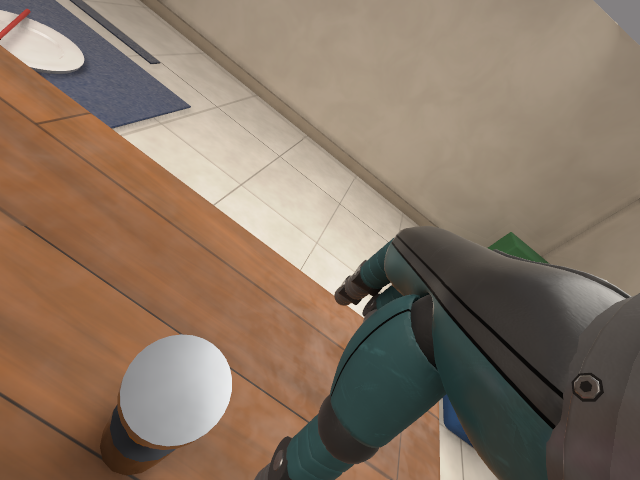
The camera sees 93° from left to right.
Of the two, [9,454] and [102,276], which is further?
[102,276]

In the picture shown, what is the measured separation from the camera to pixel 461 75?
2358 mm

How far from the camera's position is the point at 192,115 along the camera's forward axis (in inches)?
82.58

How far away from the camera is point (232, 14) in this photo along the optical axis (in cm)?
261.8

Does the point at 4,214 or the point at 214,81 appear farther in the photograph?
the point at 214,81

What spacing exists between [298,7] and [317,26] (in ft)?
0.667

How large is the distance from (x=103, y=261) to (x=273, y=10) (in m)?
2.846

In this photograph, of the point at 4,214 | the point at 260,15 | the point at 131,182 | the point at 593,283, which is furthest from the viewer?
the point at 260,15

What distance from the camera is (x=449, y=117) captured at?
253.0 cm

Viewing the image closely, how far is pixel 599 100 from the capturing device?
7.189 feet

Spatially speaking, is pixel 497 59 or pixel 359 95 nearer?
pixel 497 59

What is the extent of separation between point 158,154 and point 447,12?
220.4 centimetres

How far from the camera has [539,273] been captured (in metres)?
0.066

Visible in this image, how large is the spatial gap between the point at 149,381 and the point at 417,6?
282.1 cm

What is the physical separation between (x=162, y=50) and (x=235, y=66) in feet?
2.009

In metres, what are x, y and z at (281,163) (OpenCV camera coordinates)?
(-0.296, -0.589, 2.353)

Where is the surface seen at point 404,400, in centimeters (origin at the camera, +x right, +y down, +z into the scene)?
(2.3, 4.4, 8.3)

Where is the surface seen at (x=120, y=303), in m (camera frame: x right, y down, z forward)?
(-0.252, 0.080, 0.386)

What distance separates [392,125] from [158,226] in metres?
2.581

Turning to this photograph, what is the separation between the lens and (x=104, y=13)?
7.500 ft

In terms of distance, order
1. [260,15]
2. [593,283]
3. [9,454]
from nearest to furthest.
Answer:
1. [593,283]
2. [9,454]
3. [260,15]

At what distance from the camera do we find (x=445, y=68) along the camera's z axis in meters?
2.365

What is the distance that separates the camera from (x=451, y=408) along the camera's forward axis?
1.634 metres
